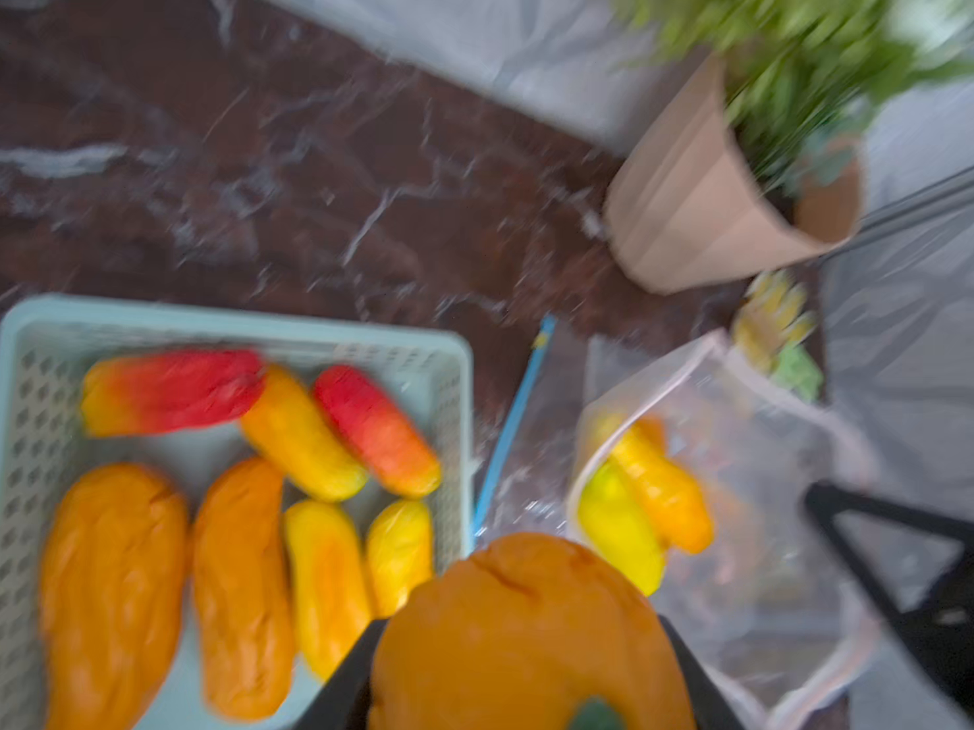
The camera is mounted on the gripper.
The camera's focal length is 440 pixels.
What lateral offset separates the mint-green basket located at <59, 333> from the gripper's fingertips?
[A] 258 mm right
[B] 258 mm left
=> B
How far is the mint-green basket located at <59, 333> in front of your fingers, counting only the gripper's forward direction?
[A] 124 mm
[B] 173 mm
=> B
